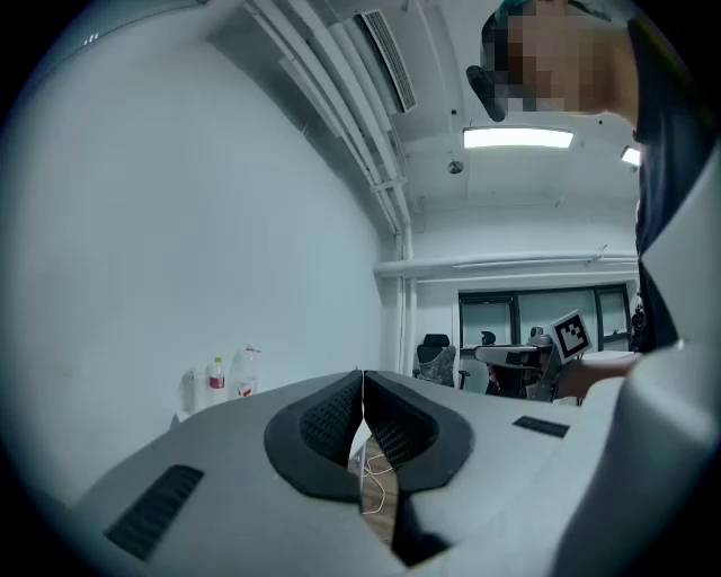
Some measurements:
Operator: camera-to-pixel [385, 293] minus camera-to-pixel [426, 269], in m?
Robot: ~0.55 meters.
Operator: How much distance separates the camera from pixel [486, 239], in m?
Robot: ~2.14 meters.
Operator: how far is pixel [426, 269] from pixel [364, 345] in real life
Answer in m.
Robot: ~1.24 meters.
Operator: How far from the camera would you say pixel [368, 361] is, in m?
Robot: ~2.08 meters.
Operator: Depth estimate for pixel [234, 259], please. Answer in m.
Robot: ~0.71 meters.
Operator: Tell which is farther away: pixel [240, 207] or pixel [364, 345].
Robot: Pixel [364, 345].
